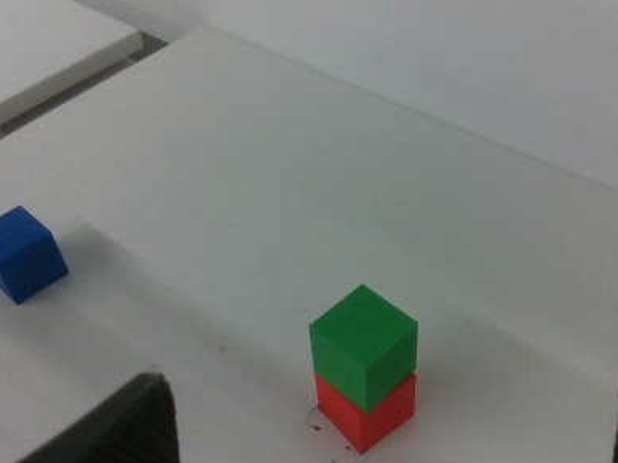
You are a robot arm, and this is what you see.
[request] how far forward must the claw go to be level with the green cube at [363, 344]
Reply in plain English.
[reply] Ignoring sideways offset, the green cube at [363, 344] is ahead of the fingertips along the gripper's pointing direction by 29.2 cm.
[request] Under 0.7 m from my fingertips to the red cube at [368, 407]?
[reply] Yes
